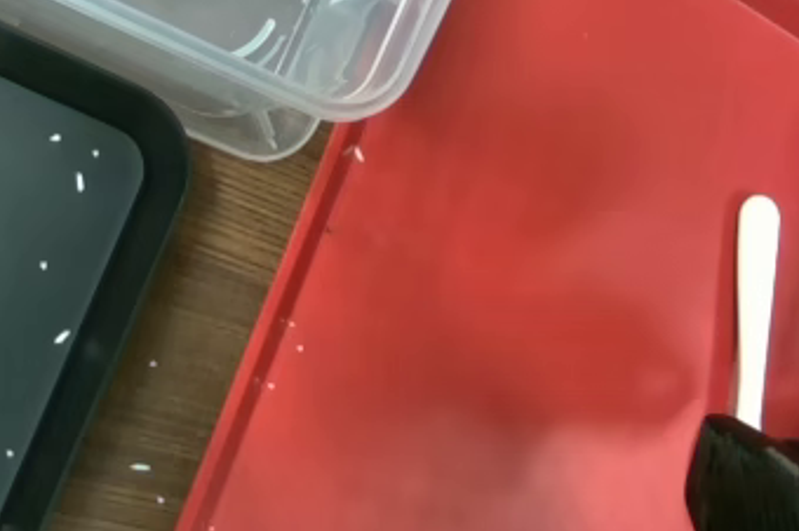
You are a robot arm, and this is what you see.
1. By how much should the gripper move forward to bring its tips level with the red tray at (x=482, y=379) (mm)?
174
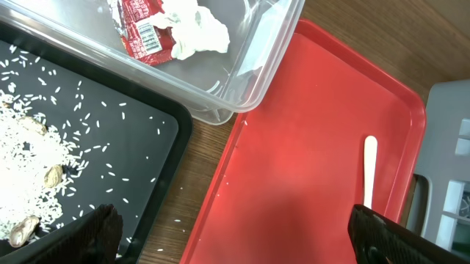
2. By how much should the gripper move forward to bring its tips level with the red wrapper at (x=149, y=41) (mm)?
189
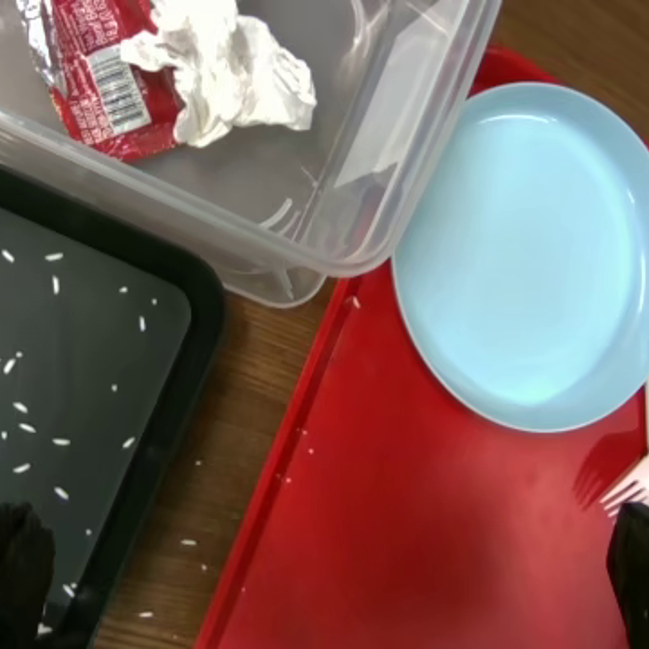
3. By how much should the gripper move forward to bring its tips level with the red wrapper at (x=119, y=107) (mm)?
189
